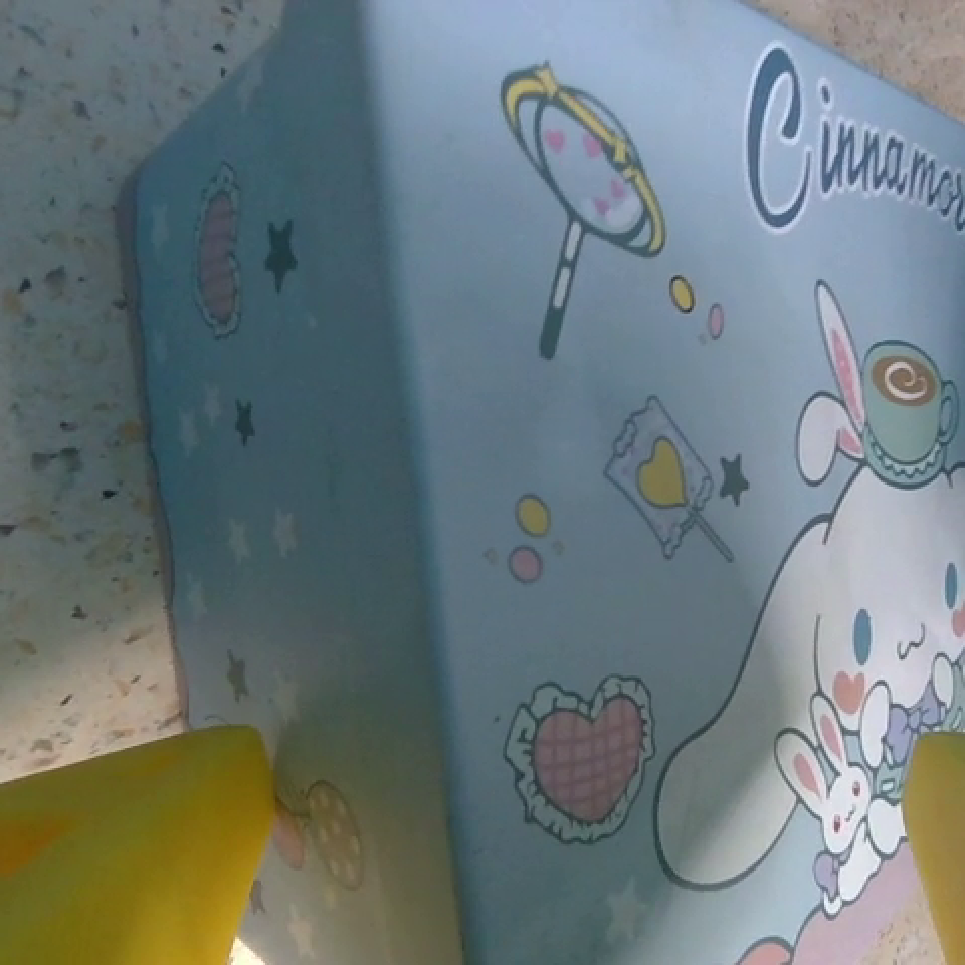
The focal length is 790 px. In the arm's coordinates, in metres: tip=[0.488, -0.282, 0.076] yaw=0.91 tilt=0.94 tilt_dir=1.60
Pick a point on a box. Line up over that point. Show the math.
Box: pixel (590, 352)
Where the gripper would land: (585, 768)
Error right in the image ≈ -0.015 m
Error up in the image ≈ 0.045 m
Image right, in the arm's axes = (cos(yaw), sin(yaw)) = (cos(0.91), sin(0.91)) = (0.614, 0.790)
Image up, in the arm's axes = (-sin(yaw), cos(yaw)) = (-0.790, 0.614)
Move = error right * image right + error up * image up = -0.015 * (0.614, 0.790) + 0.045 * (-0.790, 0.614) = (-0.045, 0.016) m
New position = tip + move = (0.488, -0.282) + (-0.045, 0.016) = (0.443, -0.266) m
Distance to move = sqrt((-0.045)^2 + 0.016^2) = 0.048 m
Lined up already (within 0.02 m)? 0.048 >= 0.02, so no
